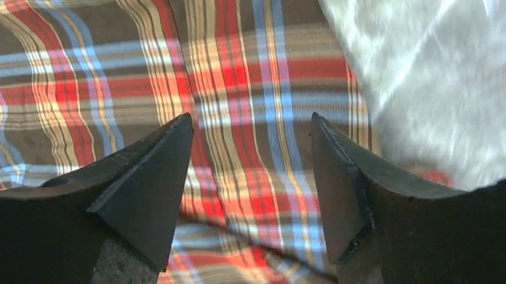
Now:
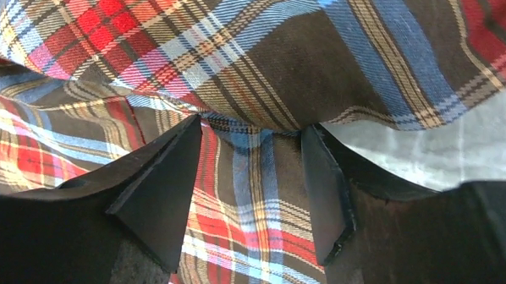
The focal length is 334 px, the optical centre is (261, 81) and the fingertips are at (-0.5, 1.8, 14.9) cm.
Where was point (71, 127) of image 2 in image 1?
[110, 33]
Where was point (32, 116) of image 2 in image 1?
[74, 35]
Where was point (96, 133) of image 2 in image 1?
[131, 34]
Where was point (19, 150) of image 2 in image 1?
[56, 86]
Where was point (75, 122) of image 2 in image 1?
[115, 23]
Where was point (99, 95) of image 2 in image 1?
out of view
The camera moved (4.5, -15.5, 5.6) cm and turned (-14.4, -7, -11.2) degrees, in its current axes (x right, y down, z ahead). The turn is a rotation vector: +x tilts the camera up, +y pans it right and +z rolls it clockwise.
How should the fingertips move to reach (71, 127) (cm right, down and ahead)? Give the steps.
Same point in image 1: (110, 33)
Lens distortion: small
Corrected for the turn = (110, 33) rotated by (14.4, 7, 11.2) degrees = (168, -79)
Shift in y = -79 - 127 = -206 px
Pixels from centre = -79 - 81 = -160 px
Depth = (focal length × move down - pixels from centre × move ahead) / shift = (334 × (-15.5) - (-160) × 5.6) / (-206) = (-5177 - (-896)) / (-206) = -4281 / (-206) = 20.8 cm
Right of the camera ≈ -12.0 cm
Down from the camera ≈ 2.9 cm
Offset = (right, down, depth) - fingertips = (-12.0, 2.9, 20.8) - (-0.5, 1.8, 14.9) = (-11.5, 1.1, 5.9) cm
Between the fingers? no
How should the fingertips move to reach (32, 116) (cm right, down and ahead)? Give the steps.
Same point in image 1: (74, 35)
Lens distortion: small
Corrected for the turn = (74, 35) rotated by (14.4, 7, 11.2) degrees = (133, -83)
Shift in y = -83 - 116 = -199 px
Pixels from centre = -83 - 81 = -164 px
Depth = (focal length × move down - pixels from centre × move ahead) / shift = (334 × (-15.5) - (-164) × 5.6) / (-199) = (-5177 - (-918.4)) / (-199) = -4258.6 / (-199) = 21.4 cm
Right of the camera ≈ -14.9 cm
Down from the camera ≈ 2.3 cm
Offset = (right, down, depth) - fingertips = (-14.9, 2.3, 21.4) - (-0.5, 1.8, 14.9) = (-14.4, 0.5, 6.5) cm
Between the fingers? no
